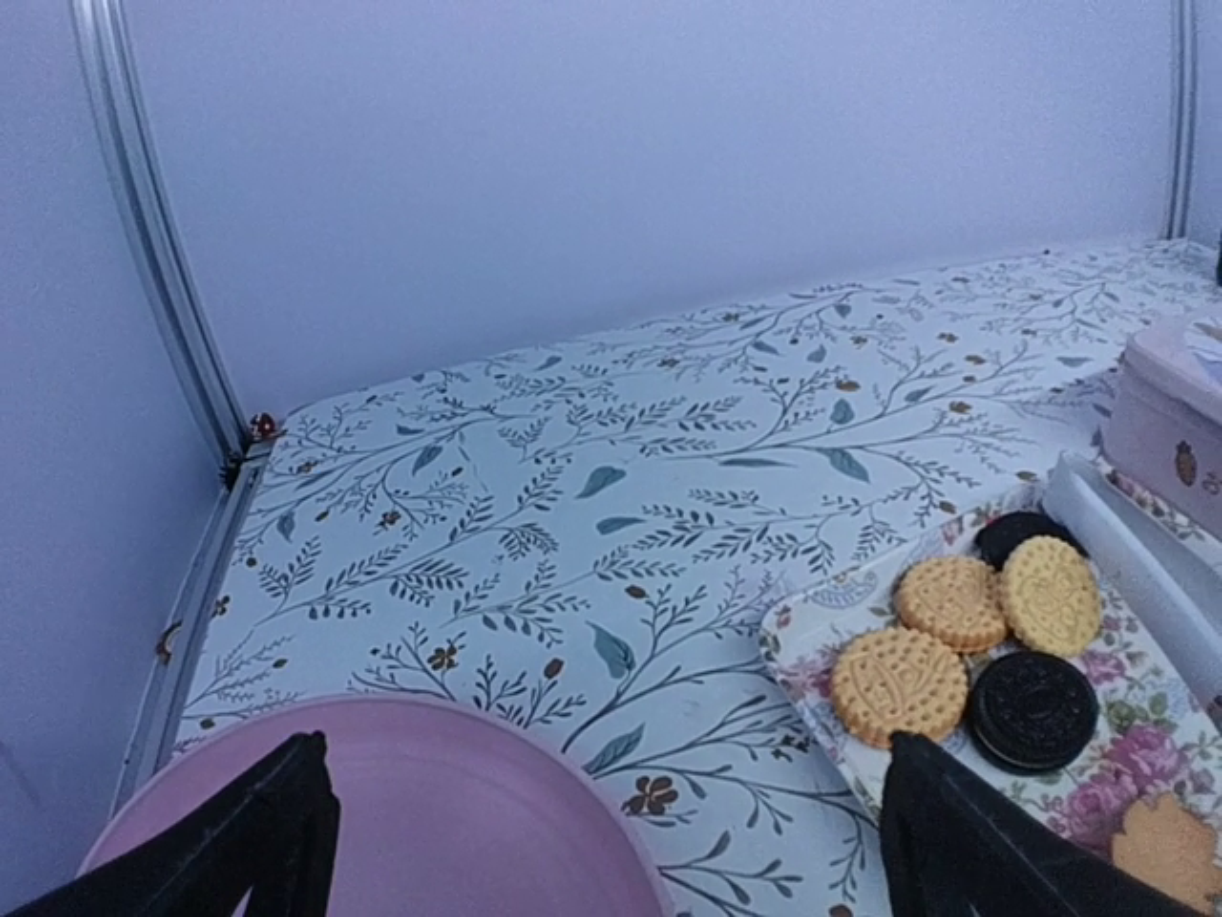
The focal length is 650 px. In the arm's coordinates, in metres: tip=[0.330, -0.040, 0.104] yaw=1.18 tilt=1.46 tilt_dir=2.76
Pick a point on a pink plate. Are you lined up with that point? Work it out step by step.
Pink plate: pixel (382, 814)
Going straight down, the gripper lands: below the picture
Error right in the picture ≈ -0.088 m
Error up in the picture ≈ 0.041 m
Picture right, in the arm's axes = (cos(yaw), sin(yaw)) = (cos(1.18), sin(1.18)) = (0.381, 0.925)
Picture up, in the arm's axes = (-sin(yaw), cos(yaw)) = (-0.925, 0.381)
Move = error right · picture right + error up · picture up = -0.088 · (0.381, 0.925) + 0.041 · (-0.925, 0.381) = (-0.071, -0.066) m
Target = tip + move = (0.330, -0.040) + (-0.071, -0.066) = (0.259, -0.106) m
Length of the move = √((-0.071)² + (-0.066)²) = 0.097 m
Lined up (within 0.02 m)? 0.097 ≥ 0.02, so no
